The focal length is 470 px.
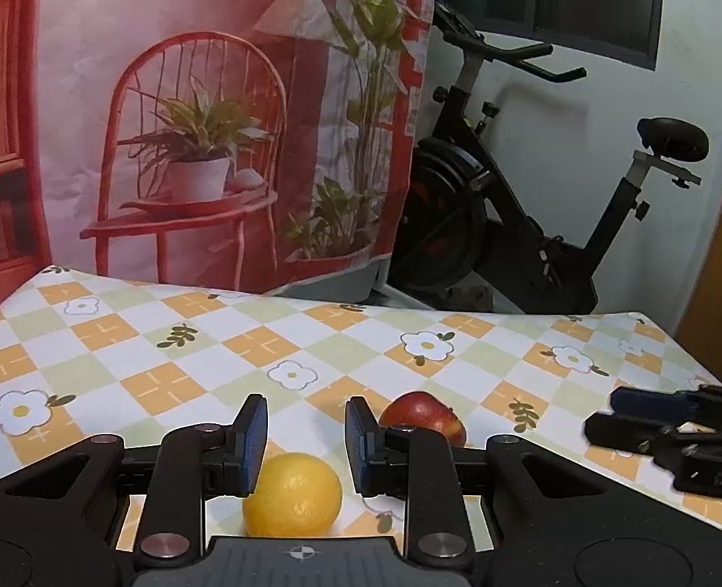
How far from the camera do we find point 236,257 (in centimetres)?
99.7

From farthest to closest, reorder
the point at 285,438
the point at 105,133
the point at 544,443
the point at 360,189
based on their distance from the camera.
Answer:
the point at 360,189, the point at 105,133, the point at 544,443, the point at 285,438

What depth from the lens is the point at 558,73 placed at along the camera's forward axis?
1.31 m

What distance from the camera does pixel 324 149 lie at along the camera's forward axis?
3.542ft

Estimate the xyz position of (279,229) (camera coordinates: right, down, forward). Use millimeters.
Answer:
(-187, -148, 1075)

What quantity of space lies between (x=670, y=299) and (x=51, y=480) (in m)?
1.61

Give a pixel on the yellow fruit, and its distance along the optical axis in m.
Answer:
(292, 494), 0.235 m

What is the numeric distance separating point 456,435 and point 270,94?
817 millimetres

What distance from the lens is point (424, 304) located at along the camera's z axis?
147.3cm

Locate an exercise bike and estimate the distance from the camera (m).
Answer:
(500,223), 1.345 m

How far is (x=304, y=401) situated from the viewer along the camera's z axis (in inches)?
14.87

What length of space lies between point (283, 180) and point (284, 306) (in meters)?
0.58

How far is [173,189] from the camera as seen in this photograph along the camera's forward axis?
2.660 feet

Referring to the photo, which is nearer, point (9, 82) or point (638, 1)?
point (9, 82)

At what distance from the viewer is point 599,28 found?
1.27 meters

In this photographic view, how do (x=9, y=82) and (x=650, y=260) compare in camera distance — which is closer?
(x=9, y=82)

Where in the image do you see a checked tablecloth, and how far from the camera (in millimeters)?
[161,368], 380 millimeters

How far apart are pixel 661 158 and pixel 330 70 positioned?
2.829 ft

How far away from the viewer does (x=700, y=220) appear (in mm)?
1159

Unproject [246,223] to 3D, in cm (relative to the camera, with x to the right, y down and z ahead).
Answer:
(-24.5, -15.1, 98.5)
